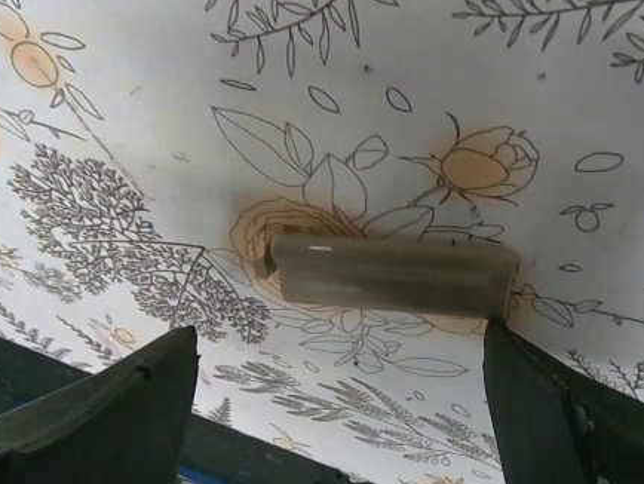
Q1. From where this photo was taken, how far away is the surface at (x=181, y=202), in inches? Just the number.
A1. 6.0

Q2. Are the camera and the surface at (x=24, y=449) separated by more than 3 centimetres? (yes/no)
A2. yes

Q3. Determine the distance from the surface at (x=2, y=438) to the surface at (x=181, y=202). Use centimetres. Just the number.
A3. 8.3

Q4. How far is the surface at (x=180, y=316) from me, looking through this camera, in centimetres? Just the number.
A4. 18.9

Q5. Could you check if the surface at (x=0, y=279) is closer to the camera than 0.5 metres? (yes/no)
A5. yes

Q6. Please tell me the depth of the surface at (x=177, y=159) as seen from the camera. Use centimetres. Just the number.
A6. 14.3

